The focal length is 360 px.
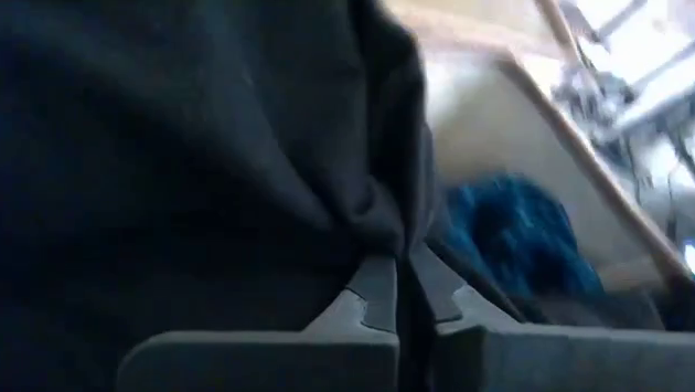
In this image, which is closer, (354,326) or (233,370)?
(233,370)

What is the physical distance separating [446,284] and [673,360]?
0.139 ft

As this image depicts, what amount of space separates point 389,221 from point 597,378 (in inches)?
2.53

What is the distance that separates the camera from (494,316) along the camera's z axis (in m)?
0.063

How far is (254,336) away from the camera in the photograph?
3.6cm

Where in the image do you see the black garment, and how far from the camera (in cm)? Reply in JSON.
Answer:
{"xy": [374, 236], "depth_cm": 9.6}

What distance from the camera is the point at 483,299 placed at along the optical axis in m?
0.069

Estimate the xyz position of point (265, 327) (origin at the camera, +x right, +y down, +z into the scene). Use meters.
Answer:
(-0.024, 0.039, 0.106)

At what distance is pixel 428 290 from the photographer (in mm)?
72

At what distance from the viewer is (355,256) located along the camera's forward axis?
10.3 centimetres

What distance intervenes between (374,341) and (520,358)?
0.054ft

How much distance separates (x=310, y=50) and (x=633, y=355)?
109 millimetres

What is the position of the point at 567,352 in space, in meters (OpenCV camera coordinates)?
(0.022, 0.016, 0.035)

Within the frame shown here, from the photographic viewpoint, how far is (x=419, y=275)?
8.0 centimetres

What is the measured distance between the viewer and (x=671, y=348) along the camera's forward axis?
35 mm

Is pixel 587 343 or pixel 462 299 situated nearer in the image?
pixel 587 343

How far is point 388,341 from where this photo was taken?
0.115ft
